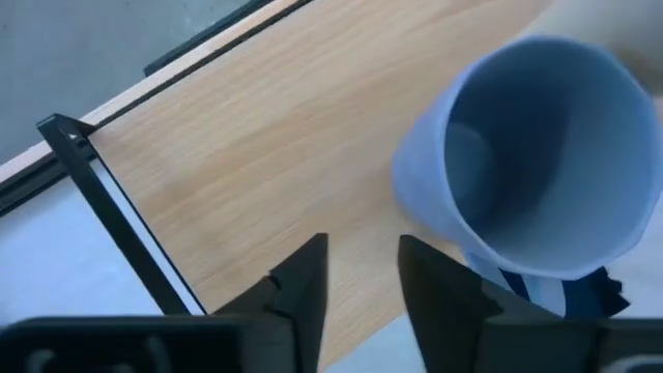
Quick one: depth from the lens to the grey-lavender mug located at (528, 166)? About 16.8 cm.
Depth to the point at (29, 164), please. About 31.3 cm.
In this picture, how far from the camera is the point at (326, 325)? About 20.8 cm.
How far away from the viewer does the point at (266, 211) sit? About 20.7 cm.
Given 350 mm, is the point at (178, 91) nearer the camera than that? Yes.
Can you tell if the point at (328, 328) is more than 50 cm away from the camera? No.
